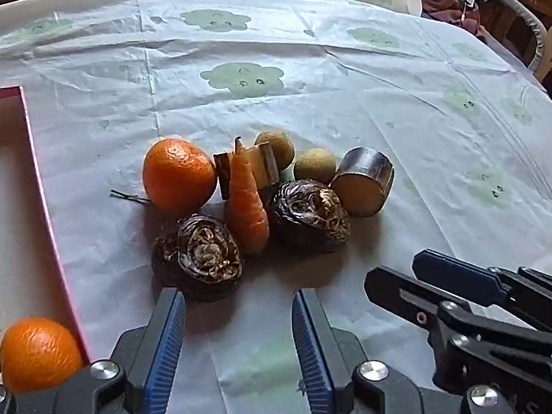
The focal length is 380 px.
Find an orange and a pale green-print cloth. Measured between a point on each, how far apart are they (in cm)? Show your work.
Orange: at (178, 171), depth ≈ 18.5 cm
Pale green-print cloth: at (117, 68), depth ≈ 27.0 cm
Offset across the image ≈ 10.7 cm
Depth offset = 27.0 - 18.5 = 8.5 cm
Distance = √(offset across the image² + depth offset²) = √(10.7² + 8.5²) = 13.7 cm
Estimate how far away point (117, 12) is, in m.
0.315
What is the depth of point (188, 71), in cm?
28.2
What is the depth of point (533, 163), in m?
0.311
